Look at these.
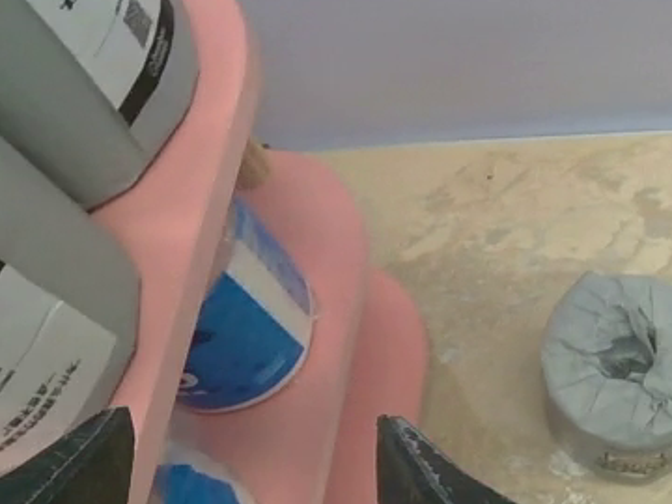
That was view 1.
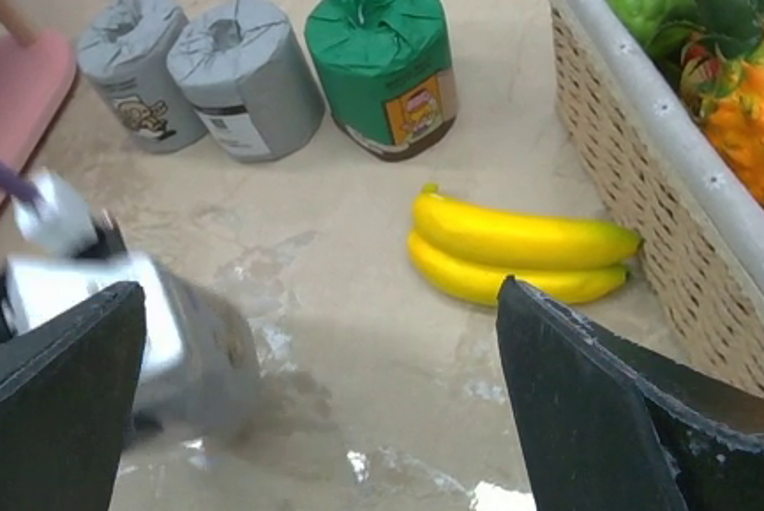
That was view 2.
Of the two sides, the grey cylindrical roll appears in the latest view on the left.
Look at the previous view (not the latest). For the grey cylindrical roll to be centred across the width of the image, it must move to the left.
